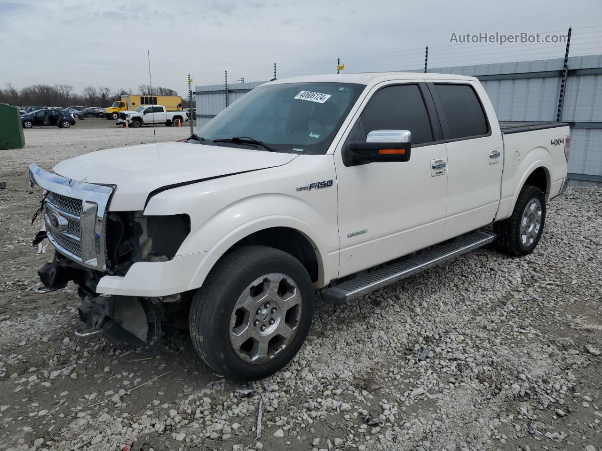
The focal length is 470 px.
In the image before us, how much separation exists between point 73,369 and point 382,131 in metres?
2.67

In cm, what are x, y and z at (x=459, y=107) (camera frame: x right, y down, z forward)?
(151, -112, 450)

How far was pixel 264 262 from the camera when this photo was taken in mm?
2889

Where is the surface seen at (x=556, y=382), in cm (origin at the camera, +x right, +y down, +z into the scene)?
(170, 104, 313)

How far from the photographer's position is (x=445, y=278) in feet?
16.3

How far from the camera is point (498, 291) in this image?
4641 millimetres

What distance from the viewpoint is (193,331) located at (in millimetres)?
2799

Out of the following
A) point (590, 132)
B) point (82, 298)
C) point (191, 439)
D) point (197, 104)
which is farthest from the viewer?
point (197, 104)

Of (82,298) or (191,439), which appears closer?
(191,439)

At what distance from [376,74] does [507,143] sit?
185 centimetres

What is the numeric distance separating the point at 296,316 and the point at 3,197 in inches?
318

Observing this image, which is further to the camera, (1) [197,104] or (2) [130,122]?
(2) [130,122]

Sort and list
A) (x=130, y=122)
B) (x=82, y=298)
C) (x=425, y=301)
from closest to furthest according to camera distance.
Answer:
(x=82, y=298)
(x=425, y=301)
(x=130, y=122)

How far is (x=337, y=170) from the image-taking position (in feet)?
10.8

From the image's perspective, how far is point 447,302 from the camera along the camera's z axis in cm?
439

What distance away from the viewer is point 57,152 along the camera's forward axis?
56.9 feet

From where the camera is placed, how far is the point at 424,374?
3.25 metres

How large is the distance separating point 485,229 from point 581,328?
2160mm

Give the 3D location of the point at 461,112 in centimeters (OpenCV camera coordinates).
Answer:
(153, -107, 450)

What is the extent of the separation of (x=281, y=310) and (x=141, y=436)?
3.55 feet

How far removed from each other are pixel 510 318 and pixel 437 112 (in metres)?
1.90

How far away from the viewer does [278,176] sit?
9.81ft

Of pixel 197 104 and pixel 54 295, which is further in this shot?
pixel 197 104
